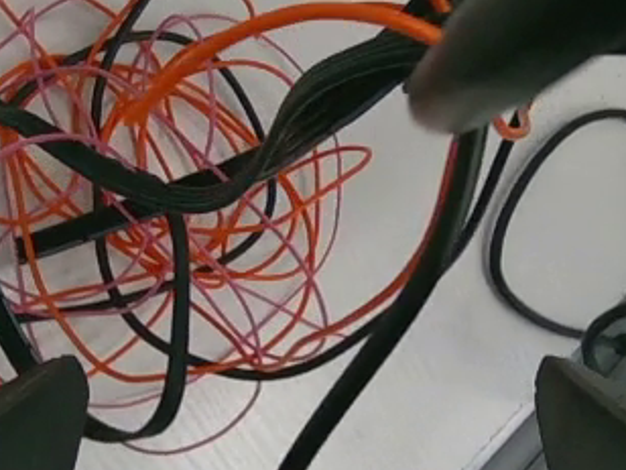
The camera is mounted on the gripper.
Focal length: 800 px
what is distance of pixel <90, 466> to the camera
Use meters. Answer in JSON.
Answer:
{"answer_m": 0.245}
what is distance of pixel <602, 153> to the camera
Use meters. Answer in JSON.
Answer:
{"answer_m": 0.394}
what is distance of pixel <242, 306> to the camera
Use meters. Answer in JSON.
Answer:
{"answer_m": 0.281}
